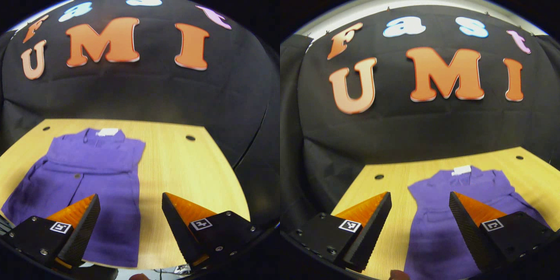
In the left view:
Input: ok so pixel column 115, row 134 and the garment at column 94, row 174, which one is further away from the camera in this shot
Output: pixel column 115, row 134
Input: What's the range from the camera to pixel column 30, row 147?
Output: 45.0 cm
Input: Estimate the real-world distance between the garment at column 94, row 174 and pixel column 115, row 134.
Output: 27.1 cm
Input: Distance from camera: which is greater, pixel column 175, row 64 or pixel column 101, row 131?
Output: pixel column 101, row 131
Input: Can you tell how far pixel column 173, row 229 is from the camera?
Output: 9.0 cm
